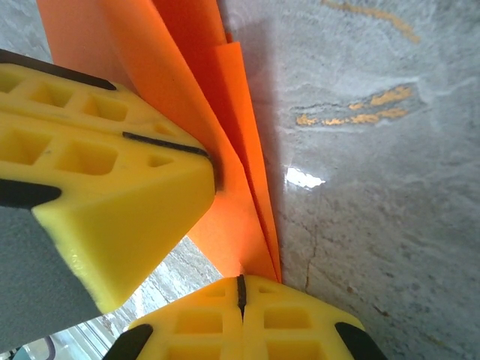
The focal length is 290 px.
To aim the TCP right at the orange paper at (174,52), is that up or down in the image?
The gripper, to aim squarely at the orange paper at (174,52), must move in the image up.
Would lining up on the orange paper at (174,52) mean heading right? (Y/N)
N
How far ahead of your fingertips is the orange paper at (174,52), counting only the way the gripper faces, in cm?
The remaining forward travel before the fingers are even with the orange paper at (174,52) is 0.7 cm.
